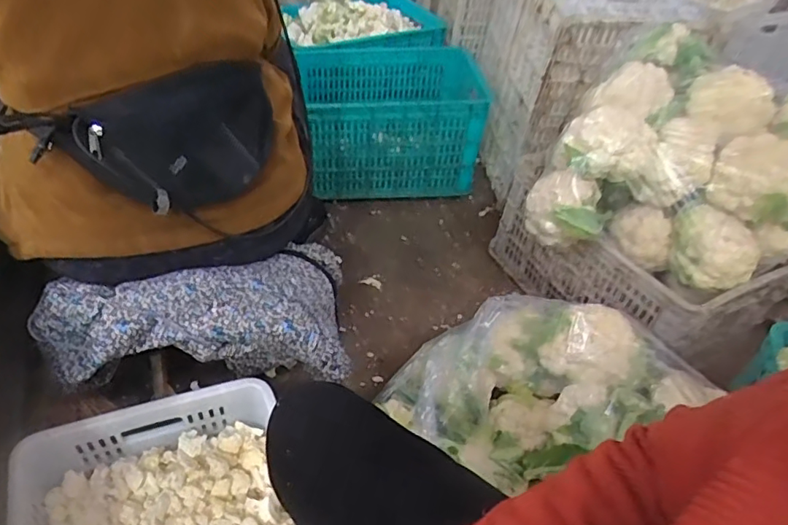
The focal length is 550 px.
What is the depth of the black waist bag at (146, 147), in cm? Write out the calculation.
Endpoints: (50, 147), (263, 86)
Physical span ≈ 25.7 cm
Apparent span = sqrt((263 - 50)^2 + (147 - 86)^2) = 222 px
Distance = focal length * physical span / apparent span = 550 * 25.7 / 222 = 63.7 cm
